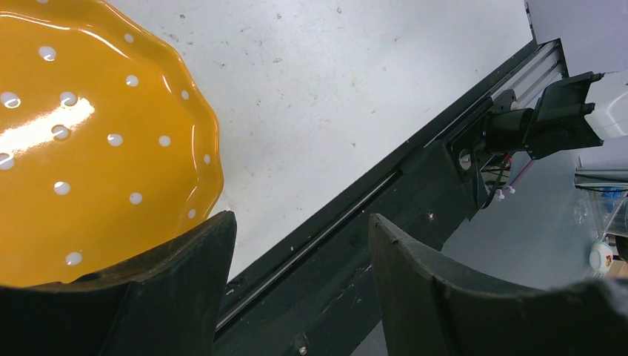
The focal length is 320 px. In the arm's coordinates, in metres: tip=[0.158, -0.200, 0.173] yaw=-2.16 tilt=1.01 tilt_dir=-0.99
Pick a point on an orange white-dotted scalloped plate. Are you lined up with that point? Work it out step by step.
Orange white-dotted scalloped plate: pixel (112, 173)
Where the gripper would land if lowered straight down: (210, 201)
Gap right in the image ≈ -0.076 m
Gap up in the image ≈ 0.022 m
Image right, in the arm's axes = (cos(yaw), sin(yaw)) = (cos(-2.16), sin(-2.16)) = (-0.556, -0.831)
Image up, in the arm's axes = (-sin(yaw), cos(yaw)) = (0.831, -0.556)
Move = gap right × image right + gap up × image up = -0.076 × (-0.556, -0.831) + 0.022 × (0.831, -0.556) = (0.061, 0.051) m
Goal = tip + move = (0.158, -0.200) + (0.061, 0.051) = (0.219, -0.149) m
Length of the move = √(0.061² + 0.051²) = 0.080 m
Lined up (within 0.02 m)? 0.080 ≥ 0.02, so no
